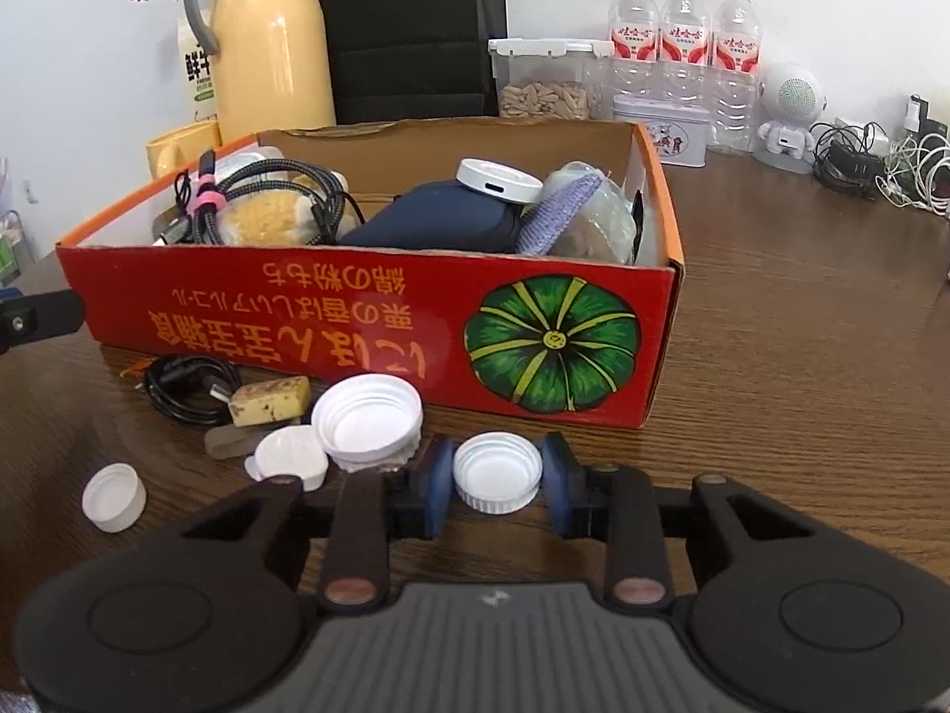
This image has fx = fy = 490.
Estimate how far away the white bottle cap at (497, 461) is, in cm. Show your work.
Actual span ≈ 2.3 cm
Opposite edges: (497, 431), (497, 515)
Span in the image = 515 − 431 = 84 px
Depth = focal length × actual span / span in the image = 490 × 2.3 / 84 = 13.4 cm
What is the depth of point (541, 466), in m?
0.127
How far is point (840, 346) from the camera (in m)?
0.222
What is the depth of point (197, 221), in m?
0.237
